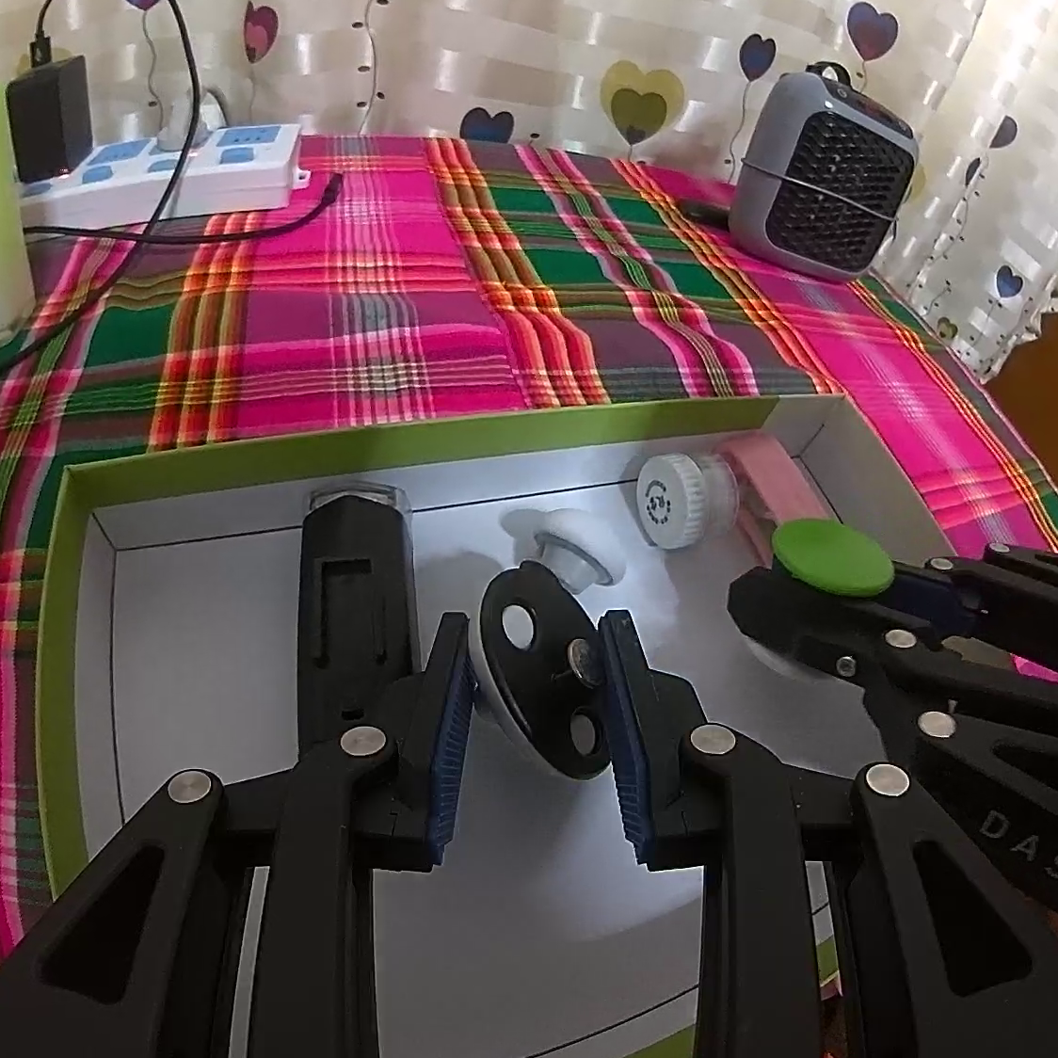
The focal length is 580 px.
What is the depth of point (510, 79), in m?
0.358
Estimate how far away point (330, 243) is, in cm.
24.1
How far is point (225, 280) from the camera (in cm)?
20.7
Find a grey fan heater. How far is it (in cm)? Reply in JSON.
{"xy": [823, 182], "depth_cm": 28.7}
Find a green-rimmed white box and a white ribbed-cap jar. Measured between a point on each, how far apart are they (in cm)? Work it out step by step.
Green-rimmed white box: pixel (65, 577), depth ≈ 9.3 cm
White ribbed-cap jar: pixel (672, 497), depth ≈ 15.6 cm
Offset in the image plane ≈ 13.9 cm
Depth offset = 15.6 − 9.3 = 6.3 cm
Straight-line distance = √(offset in the image plane² + depth offset²) = √(13.9² + 6.3²) = 15.3 cm
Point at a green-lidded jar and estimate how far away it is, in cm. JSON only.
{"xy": [832, 558], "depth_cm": 12.9}
